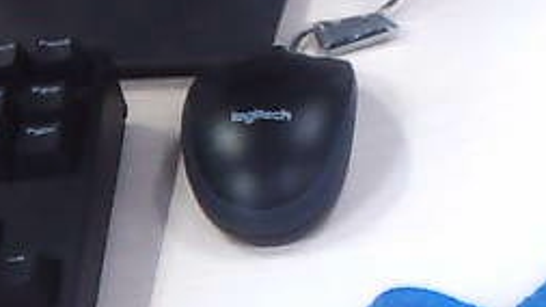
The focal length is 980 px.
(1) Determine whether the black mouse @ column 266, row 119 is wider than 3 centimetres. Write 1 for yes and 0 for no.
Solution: 1
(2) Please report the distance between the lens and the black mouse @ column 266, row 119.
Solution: I'd estimate 32.9 centimetres.
